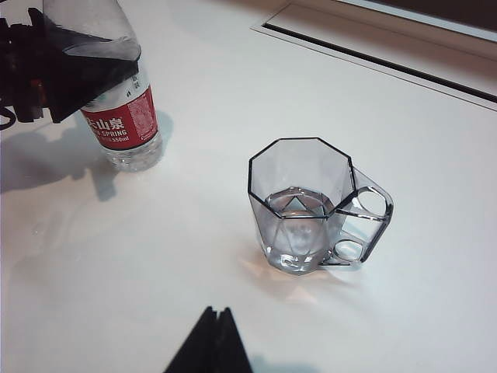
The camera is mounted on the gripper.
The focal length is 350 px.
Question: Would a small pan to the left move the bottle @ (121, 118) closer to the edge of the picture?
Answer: No

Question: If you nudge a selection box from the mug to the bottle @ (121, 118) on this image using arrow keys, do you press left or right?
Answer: Left

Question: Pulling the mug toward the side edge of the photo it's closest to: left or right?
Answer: Right

